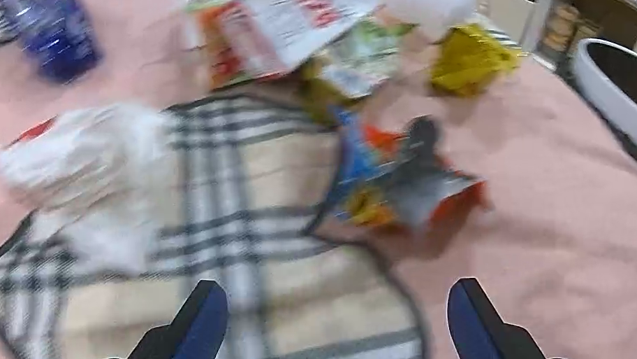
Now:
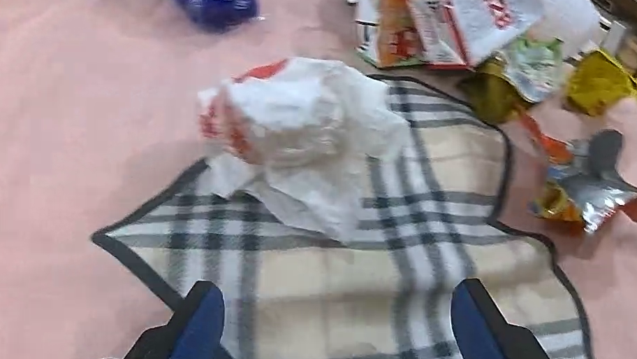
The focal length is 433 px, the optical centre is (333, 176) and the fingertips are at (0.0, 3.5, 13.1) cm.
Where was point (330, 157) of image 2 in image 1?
[114, 196]
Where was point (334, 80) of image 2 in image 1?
[103, 126]
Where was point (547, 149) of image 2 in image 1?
[379, 146]
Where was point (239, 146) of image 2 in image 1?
[32, 199]
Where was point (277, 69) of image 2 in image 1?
[47, 126]
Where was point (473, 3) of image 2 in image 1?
[282, 8]
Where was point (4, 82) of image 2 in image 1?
out of view
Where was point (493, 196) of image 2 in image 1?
[314, 205]
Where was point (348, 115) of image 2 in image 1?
[124, 154]
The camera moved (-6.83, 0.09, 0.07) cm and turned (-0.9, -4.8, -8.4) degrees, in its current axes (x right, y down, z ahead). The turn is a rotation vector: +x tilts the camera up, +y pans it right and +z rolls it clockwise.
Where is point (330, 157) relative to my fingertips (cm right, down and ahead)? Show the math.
Match in image 1: (114, 196)
Lens distortion: too large to triangulate
Depth by eye ≈ 14.9 cm
Right of the camera = (x - centre x) × depth / focal length = (330 - 333) × 14.9 / 433 = -0.1 cm
Down from the camera = (y - centre y) × depth / focal length = (157 - 176) × 14.9 / 433 = -0.7 cm
From the fingertips = (right, down, depth) - fingertips = (-0.1, -0.7, 14.9) - (0.0, 3.5, 13.1) = (-0.1, -4.2, 1.8) cm
Would closing now pinch that exact spot? no
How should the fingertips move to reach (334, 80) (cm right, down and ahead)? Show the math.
Match in image 1: (103, 126)
Lens distortion: too large to triangulate
Depth by eye ≈ 14.4 cm
Right of the camera = (x - centre x) × depth / focal length = (334 - 333) × 14.4 / 433 = 0.0 cm
Down from the camera = (y - centre y) × depth / focal length = (80 - 176) × 14.4 / 433 = -3.2 cm
From the fingertips = (right, down, depth) - fingertips = (0.0, -3.2, 14.4) - (0.0, 3.5, 13.1) = (0.0, -6.7, 1.3) cm
Would closing now pinch that exact spot? no
